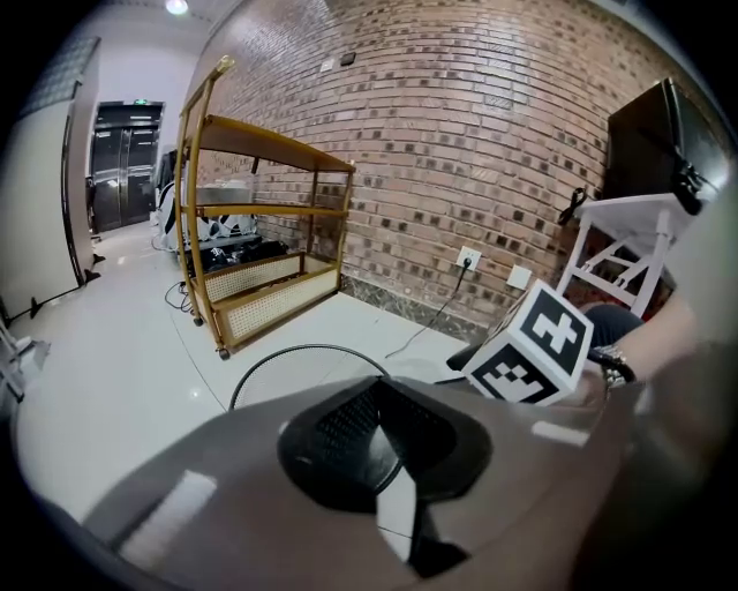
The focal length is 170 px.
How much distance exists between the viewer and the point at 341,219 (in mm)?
840

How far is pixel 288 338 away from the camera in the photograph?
61.8 cm

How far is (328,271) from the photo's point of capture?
0.846 m

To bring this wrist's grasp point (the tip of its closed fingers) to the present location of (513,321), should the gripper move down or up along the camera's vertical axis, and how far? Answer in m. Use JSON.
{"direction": "up", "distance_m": 0.035}

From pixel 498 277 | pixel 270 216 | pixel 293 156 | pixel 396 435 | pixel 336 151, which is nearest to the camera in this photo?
pixel 396 435

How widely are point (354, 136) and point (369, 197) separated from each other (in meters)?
0.347

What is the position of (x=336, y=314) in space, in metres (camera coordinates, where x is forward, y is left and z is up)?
(0.825, 0.181, -0.103)

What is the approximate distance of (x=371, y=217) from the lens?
0.826m

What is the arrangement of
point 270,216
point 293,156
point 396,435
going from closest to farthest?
point 396,435 < point 293,156 < point 270,216

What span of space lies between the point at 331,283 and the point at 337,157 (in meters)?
0.686

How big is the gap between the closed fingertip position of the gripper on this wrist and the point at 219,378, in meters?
0.585

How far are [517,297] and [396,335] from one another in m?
0.581

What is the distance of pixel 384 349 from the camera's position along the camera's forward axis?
0.681 m

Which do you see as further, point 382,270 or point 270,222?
point 270,222

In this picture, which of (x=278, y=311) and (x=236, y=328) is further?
(x=278, y=311)

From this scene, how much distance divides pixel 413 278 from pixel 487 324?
43.0 cm

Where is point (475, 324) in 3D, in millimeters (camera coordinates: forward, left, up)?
(766, -492, -154)

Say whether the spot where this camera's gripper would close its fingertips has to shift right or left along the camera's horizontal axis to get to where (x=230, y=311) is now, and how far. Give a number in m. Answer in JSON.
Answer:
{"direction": "left", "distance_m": 0.434}

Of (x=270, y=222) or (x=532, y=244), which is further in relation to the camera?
(x=270, y=222)

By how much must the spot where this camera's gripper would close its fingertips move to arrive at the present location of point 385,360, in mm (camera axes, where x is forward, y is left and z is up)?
(516, -37, -200)

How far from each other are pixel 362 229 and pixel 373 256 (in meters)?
0.154

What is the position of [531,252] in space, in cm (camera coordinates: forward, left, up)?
(57.7, -66.2, 17.3)

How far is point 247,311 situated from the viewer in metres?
0.491

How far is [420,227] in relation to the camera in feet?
2.458

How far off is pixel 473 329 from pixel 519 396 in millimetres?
786

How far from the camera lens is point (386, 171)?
2.356 feet

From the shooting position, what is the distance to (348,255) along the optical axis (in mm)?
955
